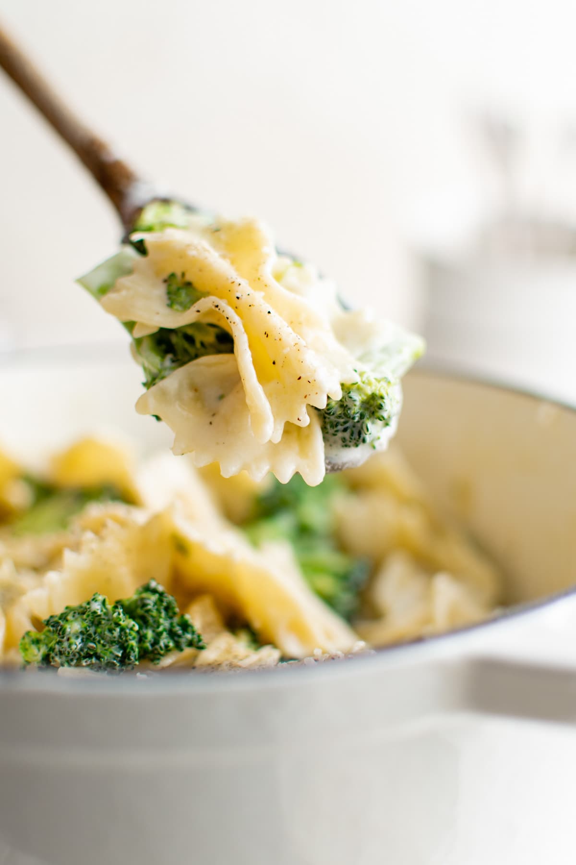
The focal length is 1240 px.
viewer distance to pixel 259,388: 285 millimetres
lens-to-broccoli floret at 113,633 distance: 286 millimetres
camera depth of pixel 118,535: 319 millimetres
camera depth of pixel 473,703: 238 millimetres
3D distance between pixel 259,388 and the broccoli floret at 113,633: 66 millimetres
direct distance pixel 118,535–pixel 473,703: 116 millimetres
